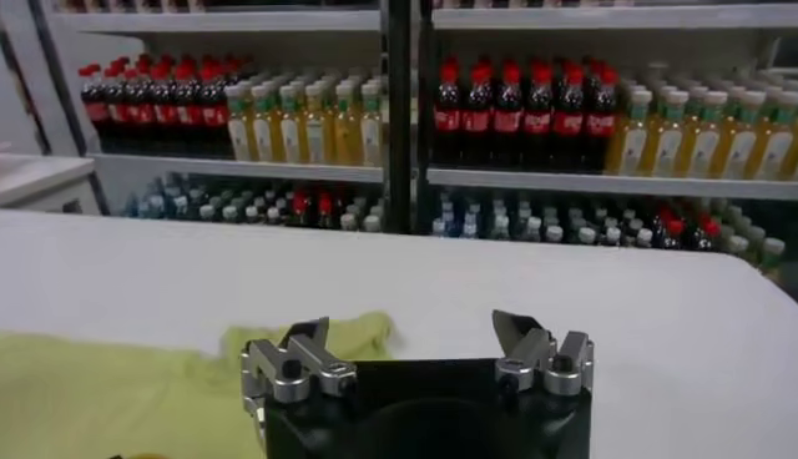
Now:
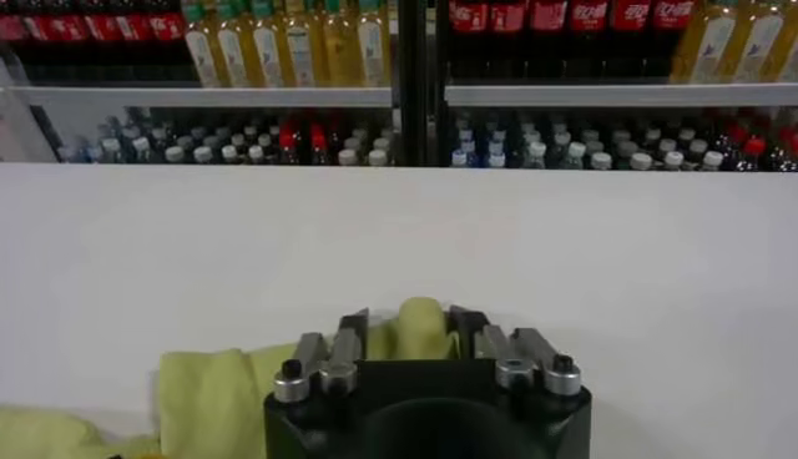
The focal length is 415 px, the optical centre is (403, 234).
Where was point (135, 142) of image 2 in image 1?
[175, 200]
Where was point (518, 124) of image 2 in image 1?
[490, 199]
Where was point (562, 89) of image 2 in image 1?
[518, 175]
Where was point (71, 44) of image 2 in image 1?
[140, 124]
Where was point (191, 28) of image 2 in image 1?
[233, 116]
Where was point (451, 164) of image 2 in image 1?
[433, 230]
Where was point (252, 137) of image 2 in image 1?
[271, 200]
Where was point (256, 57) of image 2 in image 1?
[280, 141]
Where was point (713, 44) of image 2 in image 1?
[633, 148]
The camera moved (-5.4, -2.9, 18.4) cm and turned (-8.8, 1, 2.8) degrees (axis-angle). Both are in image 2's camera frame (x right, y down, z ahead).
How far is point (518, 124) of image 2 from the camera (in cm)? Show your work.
Match in image 1: (490, 199)
Lens distortion: small
Corrected for the turn = (490, 199) rotated by (8.8, -1, -2.8) degrees = (481, 130)
Shift in x = 481 - 518 = -37 px
Pixels from centre = 481 - 403 = 78 px
Depth = (focal length × move right - pixels from centre × move ahead) / shift = (415 × (-5.4) - 78 × 18.4) / (-37) = (-2241 - 1435.2) / (-37) = -3676.2 / (-37) = 99.4 cm
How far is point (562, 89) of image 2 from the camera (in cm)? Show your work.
Match in image 1: (518, 175)
Lens distortion: small
Corrected for the turn = (518, 175) rotated by (8.8, -1, -2.8) degrees = (509, 103)
Shift in x = 509 - 562 = -53 px
Pixels from centre = 509 - 403 = 106 px
Depth = (focal length × move right - pixels from centre × move ahead) / shift = (415 × (-5.4) - 106 × 18.4) / (-53) = (-2241 - 1950.4) / (-53) = -4191.4 / (-53) = 79.1 cm
